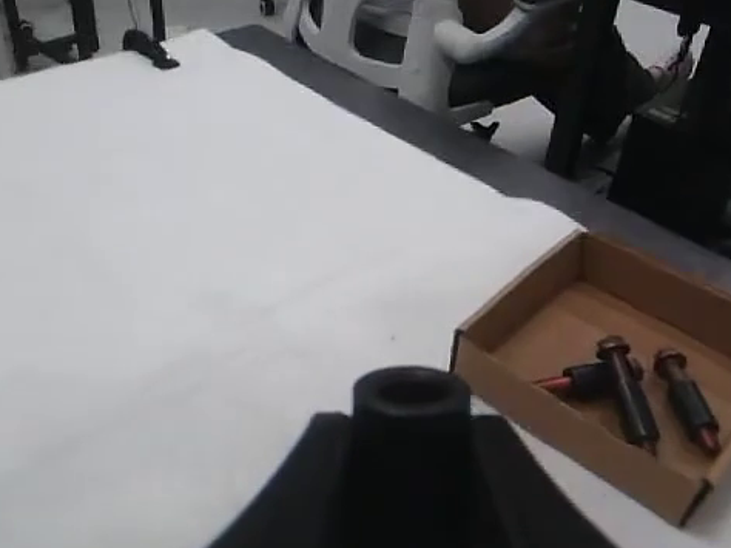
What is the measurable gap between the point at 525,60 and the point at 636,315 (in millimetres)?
1144

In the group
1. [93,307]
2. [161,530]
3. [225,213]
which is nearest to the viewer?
[161,530]

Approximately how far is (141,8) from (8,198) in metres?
2.28

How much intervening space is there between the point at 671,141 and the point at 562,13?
36.4cm

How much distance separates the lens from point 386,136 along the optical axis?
687 mm

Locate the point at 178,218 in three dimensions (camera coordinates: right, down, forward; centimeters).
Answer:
(-13.5, -4.0, 56.1)

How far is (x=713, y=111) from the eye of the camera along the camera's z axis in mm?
1650

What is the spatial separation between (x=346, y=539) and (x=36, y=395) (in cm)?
35.5

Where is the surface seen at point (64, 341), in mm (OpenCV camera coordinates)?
(-173, 39, 453)

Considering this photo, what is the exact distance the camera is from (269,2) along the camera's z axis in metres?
2.82

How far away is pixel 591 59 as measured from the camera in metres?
1.38

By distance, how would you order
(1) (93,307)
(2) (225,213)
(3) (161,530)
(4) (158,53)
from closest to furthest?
(3) (161,530) → (1) (93,307) → (2) (225,213) → (4) (158,53)

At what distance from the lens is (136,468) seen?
1.268ft

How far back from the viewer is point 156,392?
426mm

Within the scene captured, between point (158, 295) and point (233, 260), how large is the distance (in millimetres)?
59

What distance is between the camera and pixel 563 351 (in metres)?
0.47

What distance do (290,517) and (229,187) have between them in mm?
531

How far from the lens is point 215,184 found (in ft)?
1.97

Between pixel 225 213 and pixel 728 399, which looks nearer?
pixel 728 399

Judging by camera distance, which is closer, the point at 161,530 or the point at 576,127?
the point at 161,530

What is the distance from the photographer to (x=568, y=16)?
1.47 metres

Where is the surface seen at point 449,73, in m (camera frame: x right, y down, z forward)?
(0.164, -0.391, 1.471)
